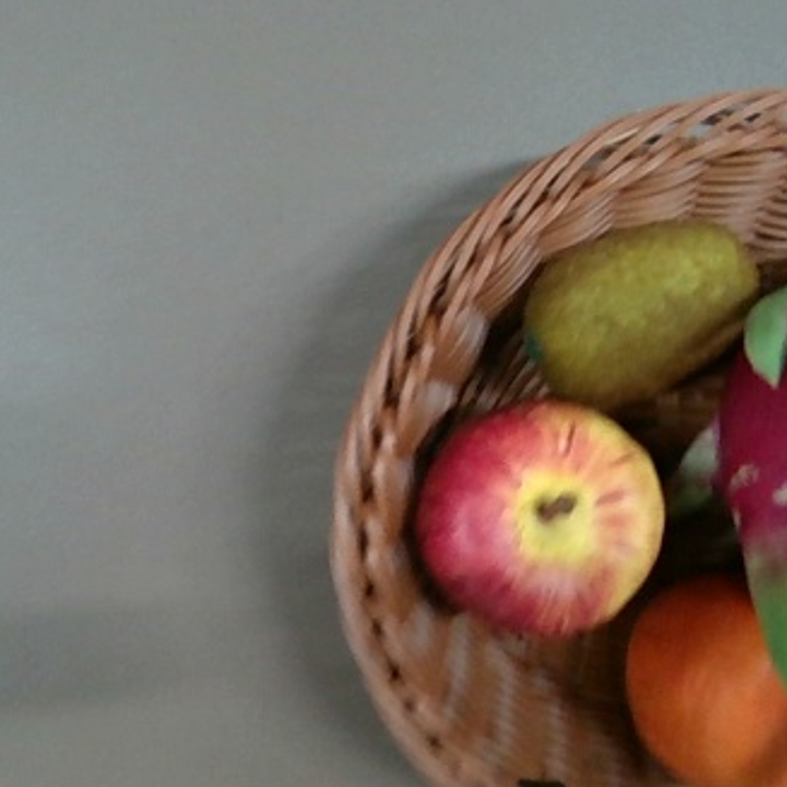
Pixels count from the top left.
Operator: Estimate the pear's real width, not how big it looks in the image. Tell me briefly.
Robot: Close to 2.6 inches.
